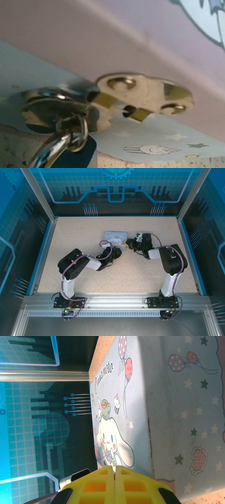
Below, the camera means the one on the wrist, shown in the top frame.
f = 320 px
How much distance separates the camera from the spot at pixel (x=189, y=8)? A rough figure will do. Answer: 6 cm
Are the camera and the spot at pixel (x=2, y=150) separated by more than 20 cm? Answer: No
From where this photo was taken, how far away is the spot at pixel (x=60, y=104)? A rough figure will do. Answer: 7 cm
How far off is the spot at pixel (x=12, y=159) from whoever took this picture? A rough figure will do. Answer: 11 cm
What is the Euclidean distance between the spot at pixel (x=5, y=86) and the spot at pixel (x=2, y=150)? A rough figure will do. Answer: 5 cm
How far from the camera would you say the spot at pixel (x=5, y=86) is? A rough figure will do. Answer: 7 cm
